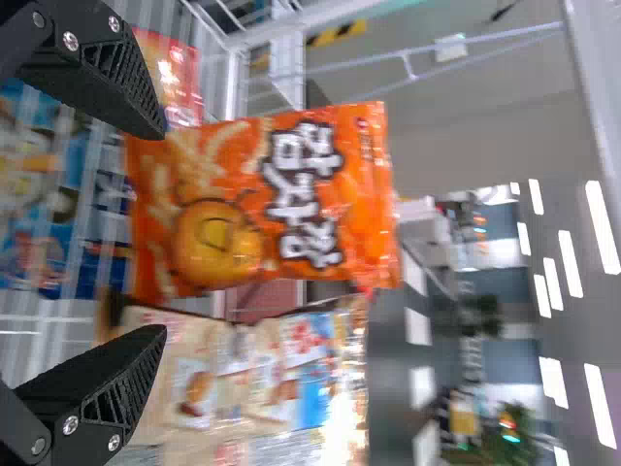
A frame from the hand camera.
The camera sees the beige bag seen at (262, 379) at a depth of 0.26 m.
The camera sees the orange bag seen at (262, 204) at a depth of 0.29 m.
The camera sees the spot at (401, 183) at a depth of 2.11 m.
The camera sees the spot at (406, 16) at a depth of 1.80 m.
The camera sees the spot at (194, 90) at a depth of 0.42 m.
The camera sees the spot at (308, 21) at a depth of 0.43 m.
